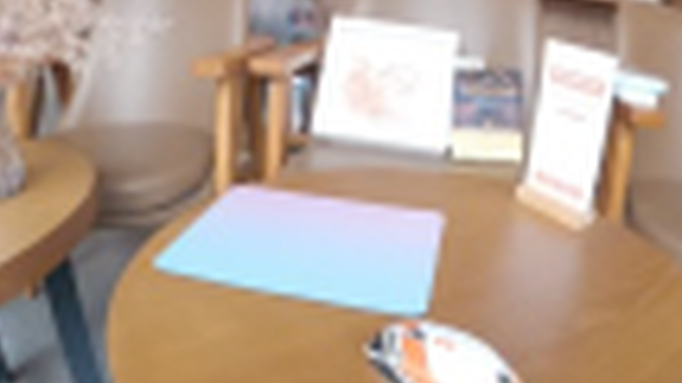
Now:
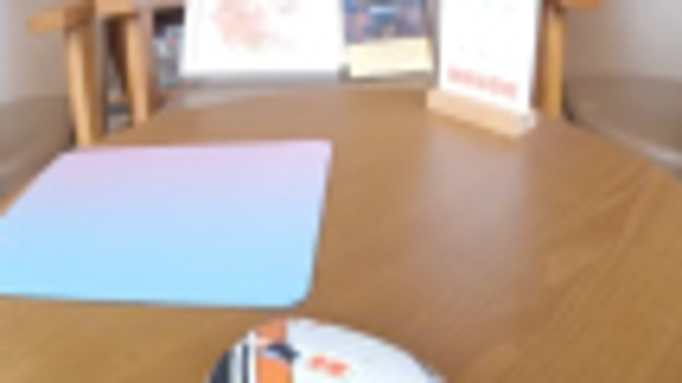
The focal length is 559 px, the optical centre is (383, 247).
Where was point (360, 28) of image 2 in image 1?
[465, 116]
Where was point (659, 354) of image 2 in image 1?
[640, 379]
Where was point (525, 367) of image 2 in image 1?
[553, 371]
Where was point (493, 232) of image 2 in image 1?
[547, 292]
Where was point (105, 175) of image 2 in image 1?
[272, 210]
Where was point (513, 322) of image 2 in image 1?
[550, 346]
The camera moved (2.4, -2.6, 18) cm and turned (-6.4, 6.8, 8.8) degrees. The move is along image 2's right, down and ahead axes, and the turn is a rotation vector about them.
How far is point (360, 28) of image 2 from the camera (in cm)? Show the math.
Match in image 1: (465, 116)
Lens distortion: too large to triangulate
Estimated depth: about 93.9 cm
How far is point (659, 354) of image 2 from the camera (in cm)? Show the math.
Match in image 1: (640, 379)
Lens distortion: too large to triangulate
Estimated depth: about 26.7 cm
